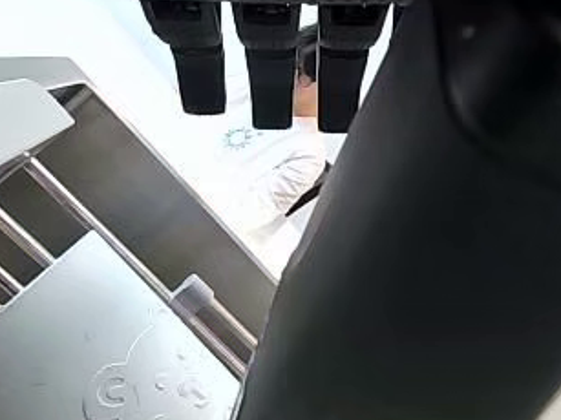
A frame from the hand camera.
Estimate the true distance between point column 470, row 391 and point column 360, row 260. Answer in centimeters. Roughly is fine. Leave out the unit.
2
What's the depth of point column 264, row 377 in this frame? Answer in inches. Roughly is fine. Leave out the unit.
3
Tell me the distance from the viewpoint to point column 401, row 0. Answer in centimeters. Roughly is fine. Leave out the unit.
7
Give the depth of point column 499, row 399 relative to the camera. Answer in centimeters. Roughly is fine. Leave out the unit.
6
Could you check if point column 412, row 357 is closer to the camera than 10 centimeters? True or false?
true
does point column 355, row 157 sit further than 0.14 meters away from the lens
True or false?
false
